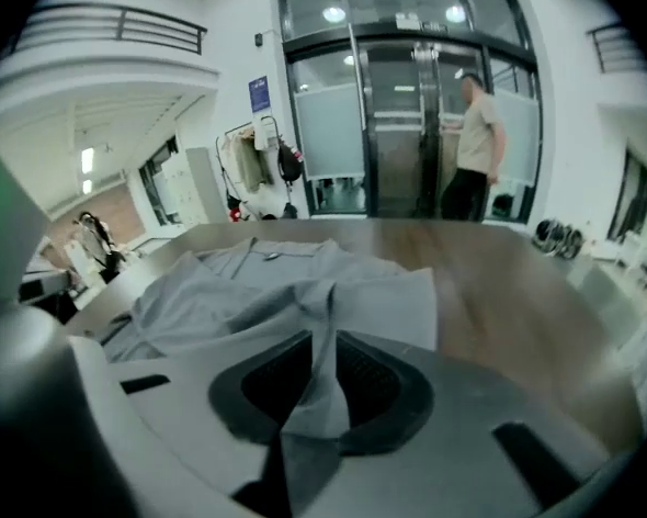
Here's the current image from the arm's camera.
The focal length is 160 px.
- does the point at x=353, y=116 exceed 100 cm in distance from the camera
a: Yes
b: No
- a
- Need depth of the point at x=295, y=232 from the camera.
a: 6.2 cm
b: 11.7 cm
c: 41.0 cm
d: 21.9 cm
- c
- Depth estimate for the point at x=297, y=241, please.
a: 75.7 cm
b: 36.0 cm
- b
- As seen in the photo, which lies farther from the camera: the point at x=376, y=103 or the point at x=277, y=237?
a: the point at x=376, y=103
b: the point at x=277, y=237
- a
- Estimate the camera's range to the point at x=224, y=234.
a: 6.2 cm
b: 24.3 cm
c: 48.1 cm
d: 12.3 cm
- c
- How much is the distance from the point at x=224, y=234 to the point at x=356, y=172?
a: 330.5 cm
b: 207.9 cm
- b
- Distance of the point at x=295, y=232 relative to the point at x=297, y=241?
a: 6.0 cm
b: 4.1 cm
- a
